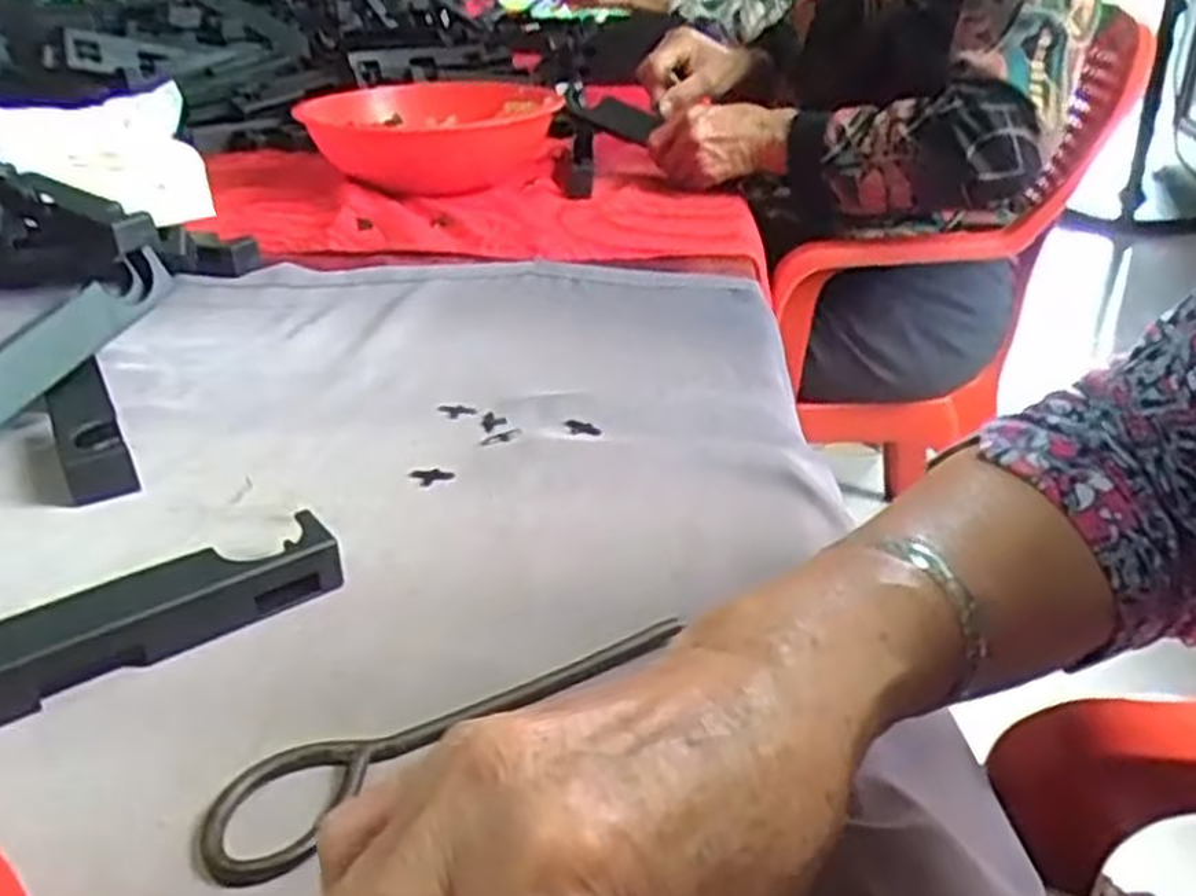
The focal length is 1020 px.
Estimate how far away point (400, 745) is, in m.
0.345
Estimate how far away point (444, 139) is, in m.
0.946
